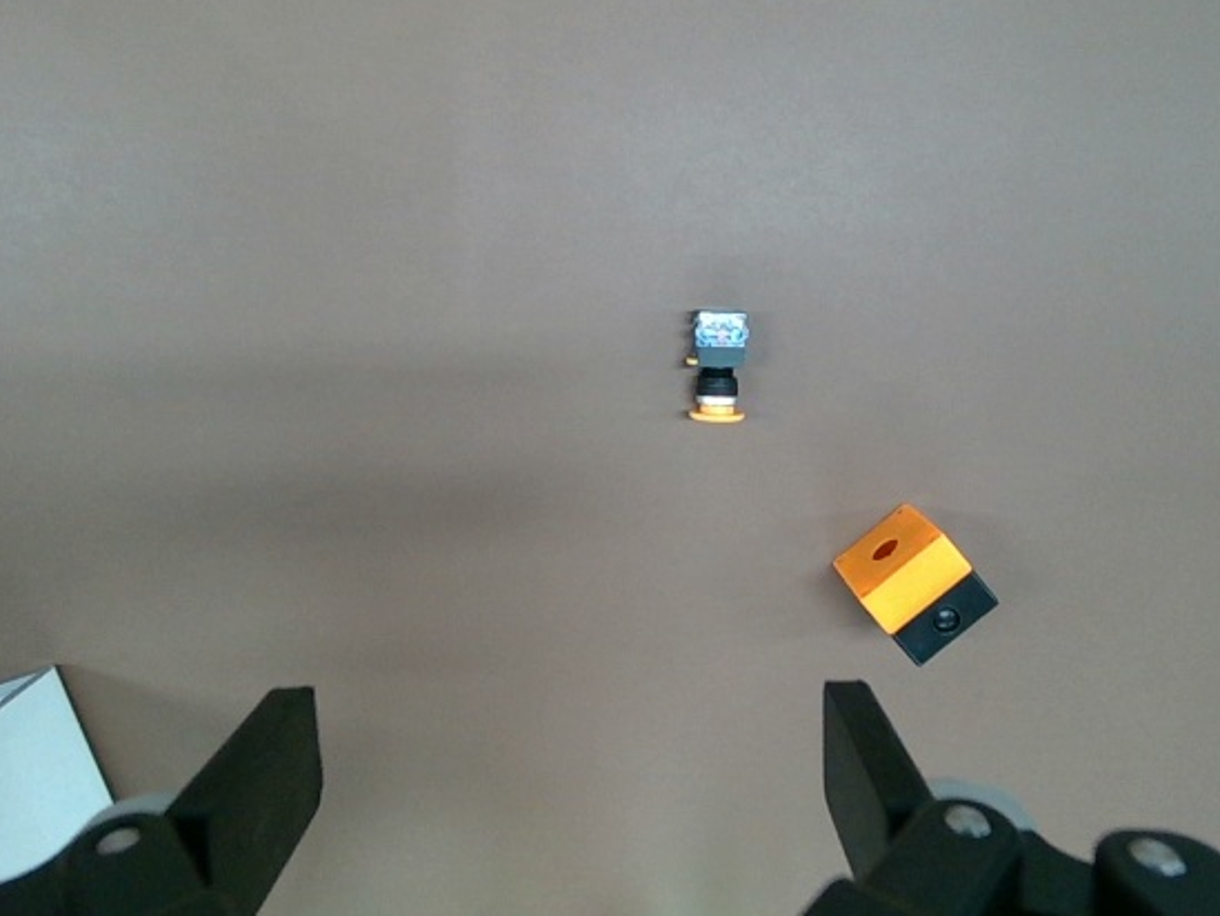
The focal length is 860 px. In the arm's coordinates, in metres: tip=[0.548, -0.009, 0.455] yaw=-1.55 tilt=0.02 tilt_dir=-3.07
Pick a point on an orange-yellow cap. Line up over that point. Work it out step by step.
Orange-yellow cap: at (716, 414)
Where the gripper would land: (605, 381)
Error right in the image ≈ 0.077 m
Error up in the image ≈ -0.022 m
Image right, in the arm's axes = (cos(yaw), sin(yaw)) = (cos(-1.55), sin(-1.55)) = (0.021, -1.000)
Image up, in the arm's axes = (-sin(yaw), cos(yaw)) = (1.000, 0.021)
Move = error right × image right + error up × image up = 0.077 × (0.021, -1.000) + (-0.022) × (1.000, 0.021) = (-0.020, -0.077) m
New position = tip + move = (0.548, -0.009) + (-0.020, -0.077) = (0.528, -0.086) m
Length of the move = √((-0.020)² + (-0.077)²) = 0.080 m
Lined up already (within 0.02 m)? 0.080 ≥ 0.02, so no
